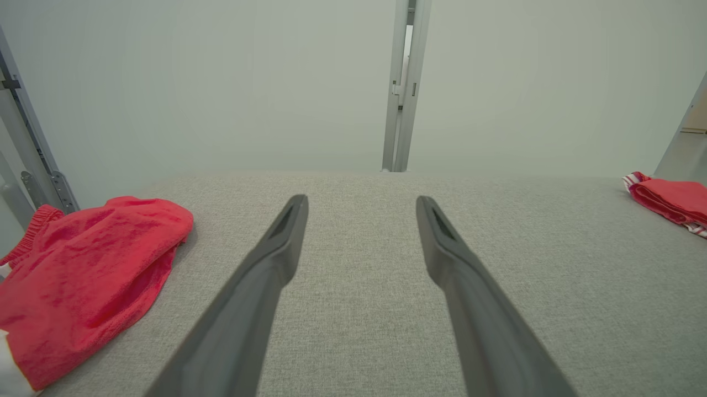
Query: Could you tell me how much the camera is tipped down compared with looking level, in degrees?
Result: 33 degrees
